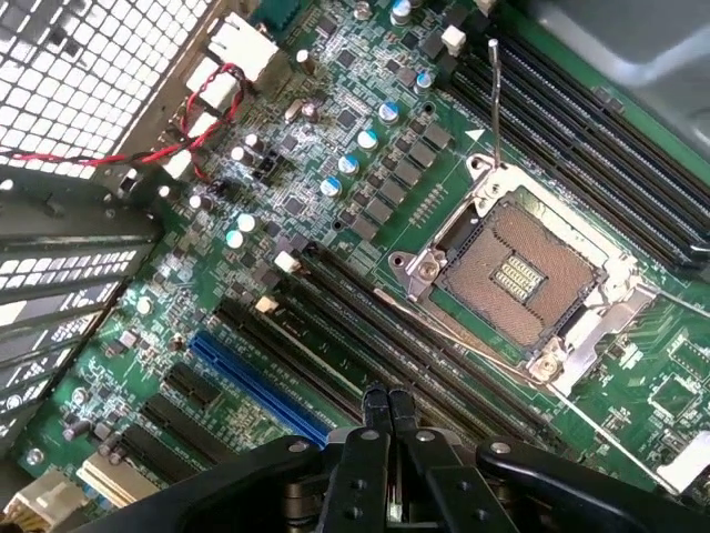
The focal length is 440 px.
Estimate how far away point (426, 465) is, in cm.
9.4
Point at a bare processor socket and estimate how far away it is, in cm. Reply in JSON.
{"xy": [523, 272], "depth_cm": 19.9}
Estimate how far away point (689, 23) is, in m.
0.144
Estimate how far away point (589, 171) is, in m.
0.189
